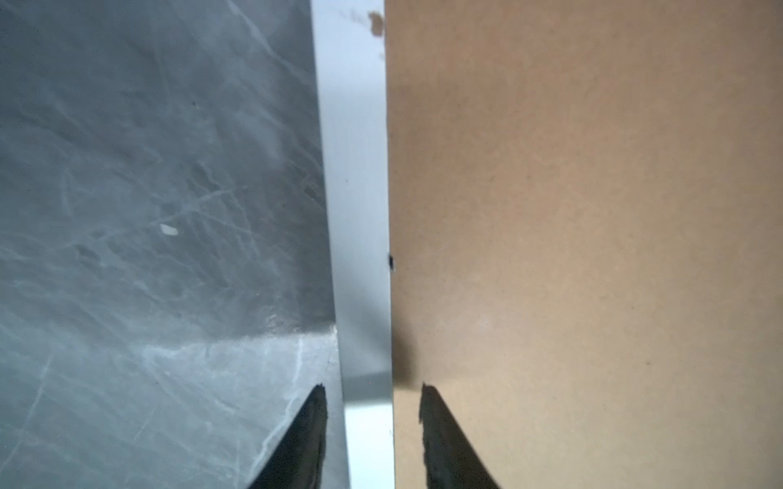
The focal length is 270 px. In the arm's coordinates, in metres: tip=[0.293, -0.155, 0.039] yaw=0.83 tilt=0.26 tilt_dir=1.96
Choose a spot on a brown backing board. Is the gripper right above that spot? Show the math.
Brown backing board: at (585, 124)
Where the gripper would land: (373, 395)
Gap right in the image ≈ 0.066 m
Gap up in the image ≈ 0.086 m
Image right, in the arm's axes = (cos(yaw), sin(yaw)) = (cos(0.83), sin(0.83)) = (0.675, 0.738)
Image up, in the arm's axes = (-sin(yaw), cos(yaw)) = (-0.738, 0.675)
Move = gap right × image right + gap up × image up = 0.066 × (0.675, 0.738) + 0.086 × (-0.738, 0.675) = (-0.019, 0.107) m
Target = tip + move = (0.293, -0.155) + (-0.019, 0.107) = (0.274, -0.048) m
Distance to move = √((-0.019)² + 0.107²) = 0.109 m
Lined up (within 0.02 m)? 0.109 ≥ 0.02, so no
